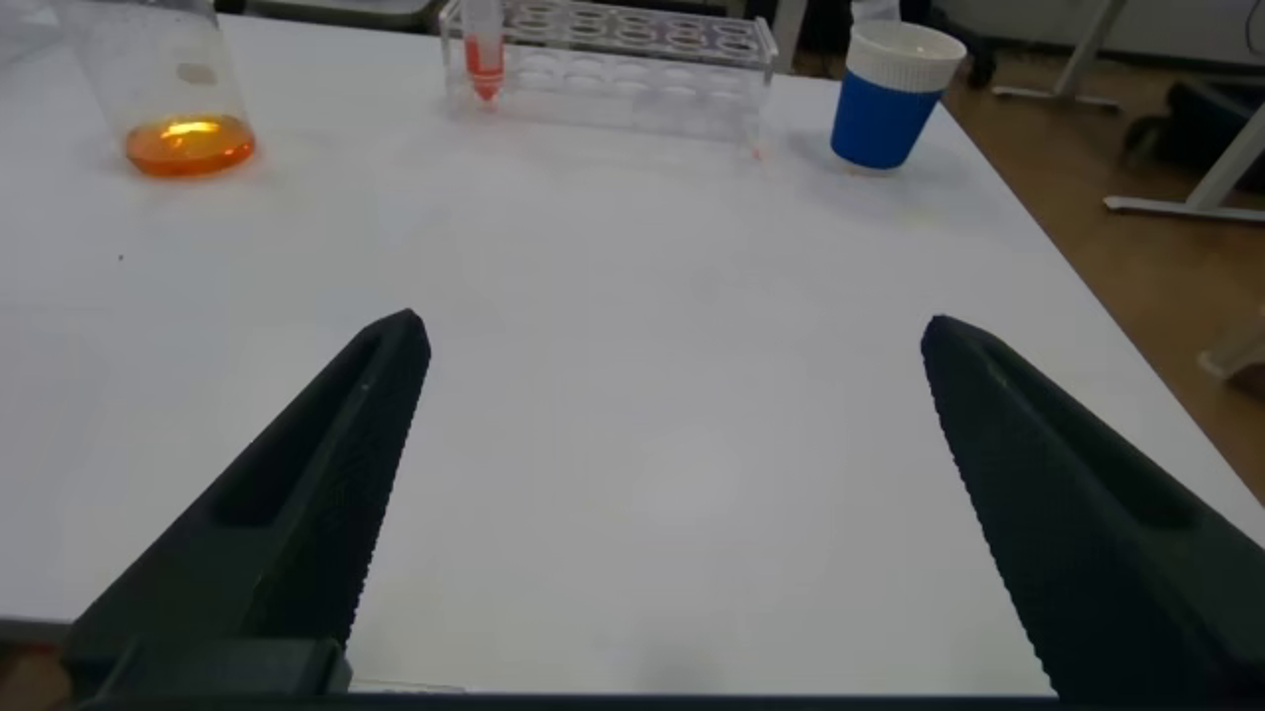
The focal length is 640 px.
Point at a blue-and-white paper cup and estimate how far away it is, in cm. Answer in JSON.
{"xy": [902, 56], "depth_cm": 41.6}
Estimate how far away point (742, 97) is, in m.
0.488
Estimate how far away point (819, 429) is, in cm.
30.2
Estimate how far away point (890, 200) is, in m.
0.461
